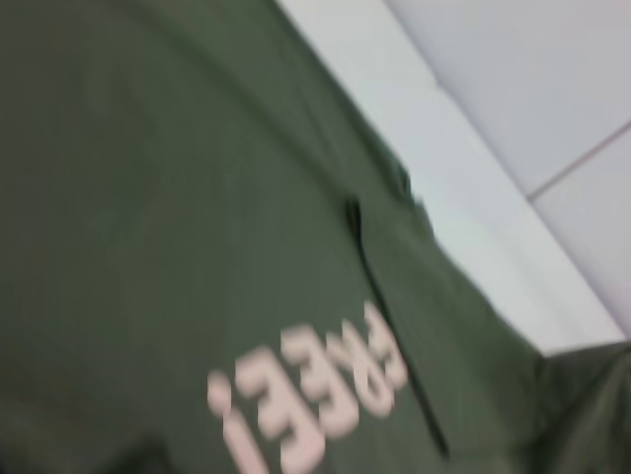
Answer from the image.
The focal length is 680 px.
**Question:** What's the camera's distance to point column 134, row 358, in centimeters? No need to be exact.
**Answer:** The depth is 28 centimeters.

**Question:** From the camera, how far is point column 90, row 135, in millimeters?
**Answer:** 345 millimeters, roughly.

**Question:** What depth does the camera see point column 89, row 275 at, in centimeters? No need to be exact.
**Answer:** Roughly 29 centimeters.

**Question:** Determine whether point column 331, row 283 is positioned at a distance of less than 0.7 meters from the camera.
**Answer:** Yes.

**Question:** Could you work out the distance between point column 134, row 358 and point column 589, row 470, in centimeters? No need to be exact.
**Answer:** I get 34 centimeters.

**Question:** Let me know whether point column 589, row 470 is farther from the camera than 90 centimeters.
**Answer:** No.

